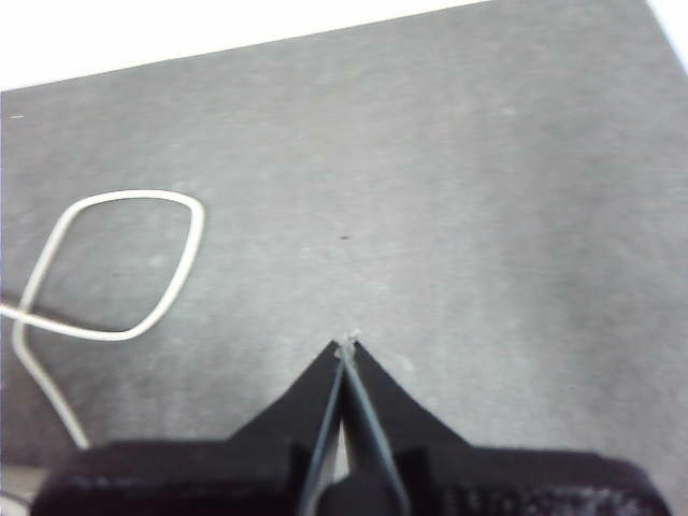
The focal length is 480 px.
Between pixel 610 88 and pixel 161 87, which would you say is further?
pixel 161 87

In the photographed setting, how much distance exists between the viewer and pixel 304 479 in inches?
2.79

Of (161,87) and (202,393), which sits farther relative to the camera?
(161,87)

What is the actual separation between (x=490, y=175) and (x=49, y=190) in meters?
0.476

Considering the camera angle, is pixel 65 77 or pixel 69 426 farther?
pixel 65 77

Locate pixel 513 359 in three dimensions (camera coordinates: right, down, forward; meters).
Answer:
(0.134, 0.086, 0.406)

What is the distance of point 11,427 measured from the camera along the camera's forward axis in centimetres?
43.0

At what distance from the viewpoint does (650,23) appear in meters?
0.547

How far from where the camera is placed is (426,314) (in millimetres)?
431

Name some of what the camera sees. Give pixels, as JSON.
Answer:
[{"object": "looped white cord", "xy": [119, 263]}]

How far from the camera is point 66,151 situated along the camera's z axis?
560 mm

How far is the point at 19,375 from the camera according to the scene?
17.65 inches

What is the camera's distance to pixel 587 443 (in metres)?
0.374

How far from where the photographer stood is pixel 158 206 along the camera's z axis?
1.683 ft

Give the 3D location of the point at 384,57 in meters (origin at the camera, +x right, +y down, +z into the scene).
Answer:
(0.037, -0.233, 0.569)

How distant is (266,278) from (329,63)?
0.914 feet

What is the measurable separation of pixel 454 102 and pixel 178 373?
1.286 ft

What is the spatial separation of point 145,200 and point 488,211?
35.6cm
